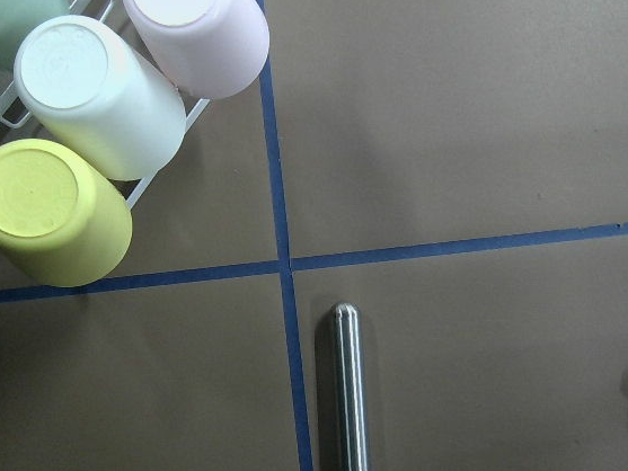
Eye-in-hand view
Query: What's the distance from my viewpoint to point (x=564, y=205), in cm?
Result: It's 42 centimeters away.
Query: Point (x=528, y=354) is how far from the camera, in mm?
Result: Close to 401 millimeters.
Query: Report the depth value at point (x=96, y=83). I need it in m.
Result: It's 0.26 meters away.
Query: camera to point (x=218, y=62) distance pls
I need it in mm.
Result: Somewhere near 304 millimeters.
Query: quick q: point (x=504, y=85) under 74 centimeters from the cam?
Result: Yes
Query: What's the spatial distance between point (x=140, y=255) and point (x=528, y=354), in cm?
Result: Just about 31 centimeters.
